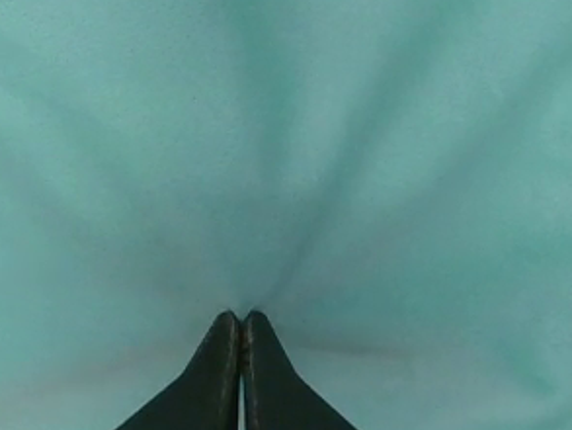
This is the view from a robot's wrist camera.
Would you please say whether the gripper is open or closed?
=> The gripper is closed, with its fingertips together.
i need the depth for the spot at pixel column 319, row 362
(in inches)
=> 7.5 inches.
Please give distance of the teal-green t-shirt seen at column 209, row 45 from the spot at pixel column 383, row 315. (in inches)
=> 3.0 inches.
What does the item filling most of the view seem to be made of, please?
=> Soft fabric
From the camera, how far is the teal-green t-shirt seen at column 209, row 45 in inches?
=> 6.6 inches.
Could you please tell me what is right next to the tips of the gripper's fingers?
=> A creased teal cloth
